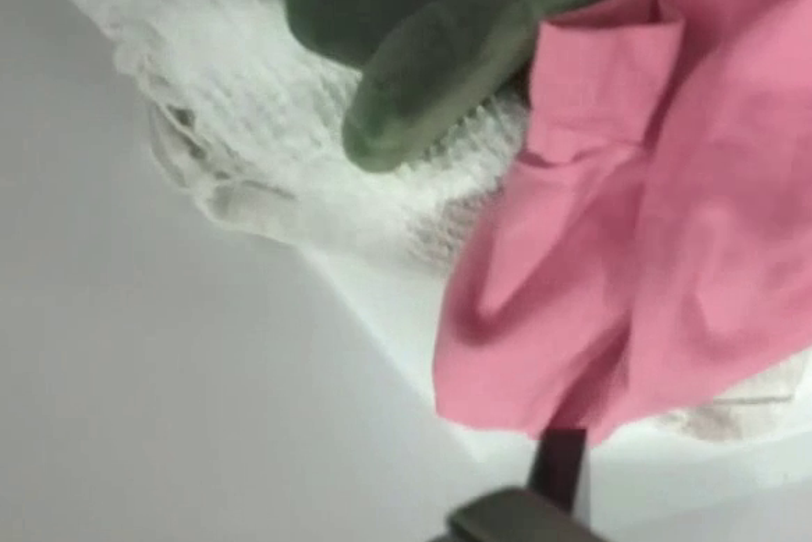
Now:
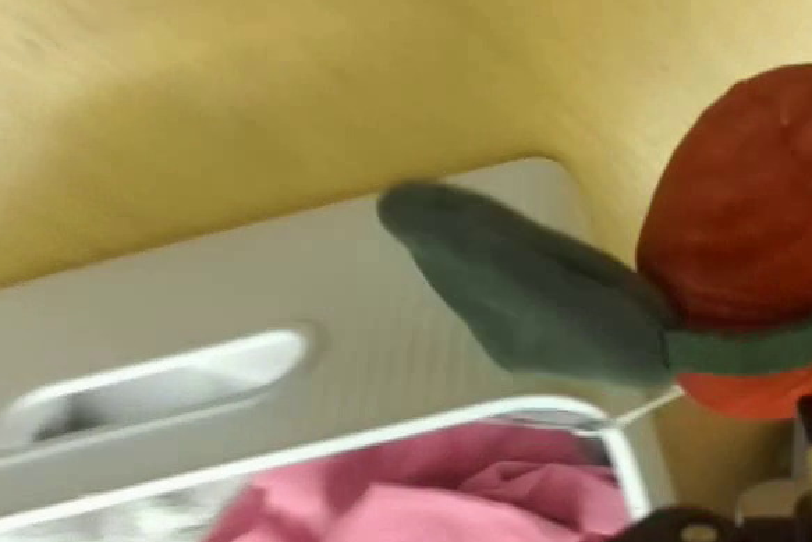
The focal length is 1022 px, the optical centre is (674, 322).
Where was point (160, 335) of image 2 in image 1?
out of view
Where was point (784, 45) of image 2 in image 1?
out of view
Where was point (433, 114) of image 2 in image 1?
out of view
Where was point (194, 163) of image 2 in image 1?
out of view
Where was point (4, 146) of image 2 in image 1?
out of view
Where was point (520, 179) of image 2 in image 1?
out of view
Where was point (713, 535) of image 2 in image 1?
on the gripper
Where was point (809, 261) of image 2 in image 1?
out of view
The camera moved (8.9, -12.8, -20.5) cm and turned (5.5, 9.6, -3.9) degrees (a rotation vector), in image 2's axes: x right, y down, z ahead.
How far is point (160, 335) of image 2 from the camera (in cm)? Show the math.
Match in image 1: out of view, so can't triangulate
Depth ≈ 34.9 cm
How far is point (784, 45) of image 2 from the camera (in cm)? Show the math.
Match in image 1: out of view, so can't triangulate
Depth ≈ 38.7 cm
